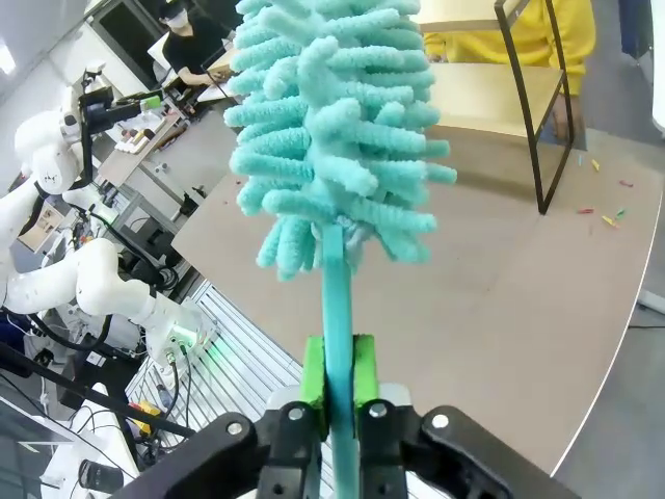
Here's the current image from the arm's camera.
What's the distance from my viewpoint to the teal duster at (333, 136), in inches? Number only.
4.0
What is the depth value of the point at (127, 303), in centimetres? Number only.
87.1
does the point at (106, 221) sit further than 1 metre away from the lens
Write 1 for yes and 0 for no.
1
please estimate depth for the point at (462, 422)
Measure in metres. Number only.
0.087
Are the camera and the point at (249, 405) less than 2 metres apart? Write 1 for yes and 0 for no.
1
